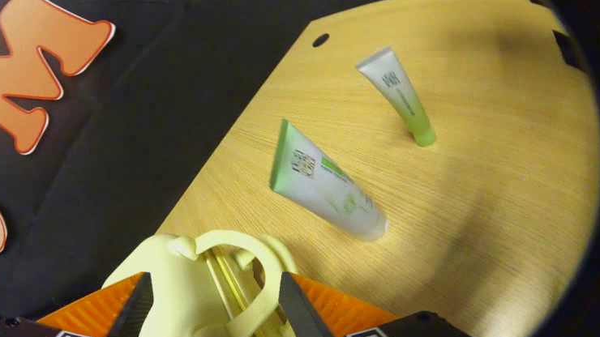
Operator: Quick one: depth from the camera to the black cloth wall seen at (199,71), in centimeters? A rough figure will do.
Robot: 58 cm
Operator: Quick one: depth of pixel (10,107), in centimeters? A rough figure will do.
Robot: 29 cm
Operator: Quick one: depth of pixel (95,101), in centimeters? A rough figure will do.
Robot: 44 cm
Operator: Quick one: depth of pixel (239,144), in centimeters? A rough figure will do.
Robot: 59 cm
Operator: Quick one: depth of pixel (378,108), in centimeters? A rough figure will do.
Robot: 36 cm
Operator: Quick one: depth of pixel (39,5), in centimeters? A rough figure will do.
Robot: 24 cm
